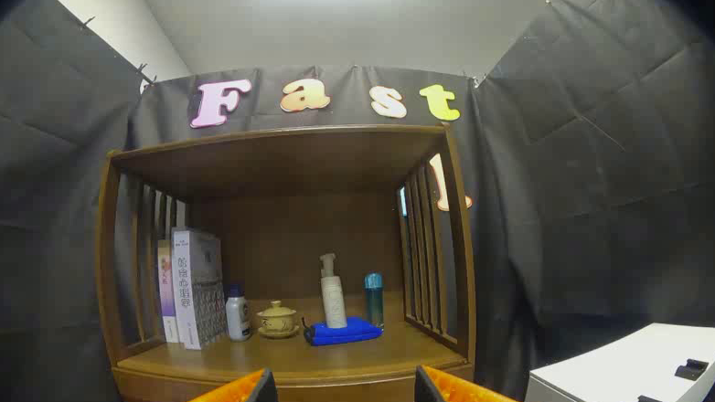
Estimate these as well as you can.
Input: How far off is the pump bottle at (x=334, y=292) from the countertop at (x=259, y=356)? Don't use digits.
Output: nine inches
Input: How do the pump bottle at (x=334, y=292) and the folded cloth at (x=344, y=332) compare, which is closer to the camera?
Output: the folded cloth
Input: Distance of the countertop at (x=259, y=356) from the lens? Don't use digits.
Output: sixteen inches
